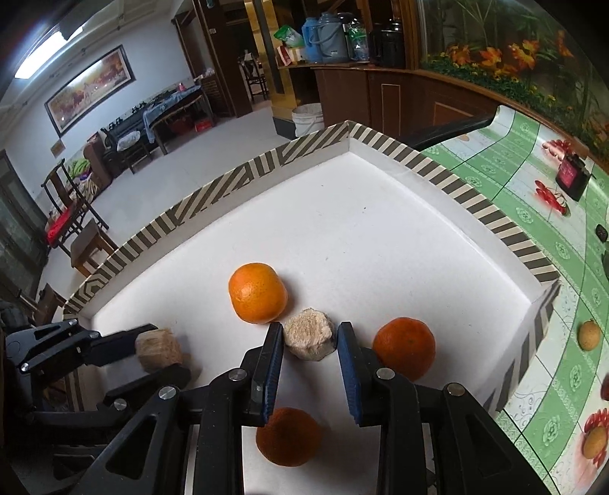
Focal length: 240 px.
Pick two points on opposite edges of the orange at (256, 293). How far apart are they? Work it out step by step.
True span ≈ 2.9 cm
Endpoints: (233, 305), (280, 281)
Span in pixels = √((280 - 233)² + (305 - 281)²) = 53 px
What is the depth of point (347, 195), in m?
0.184
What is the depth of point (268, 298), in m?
0.119
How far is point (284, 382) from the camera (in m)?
0.118
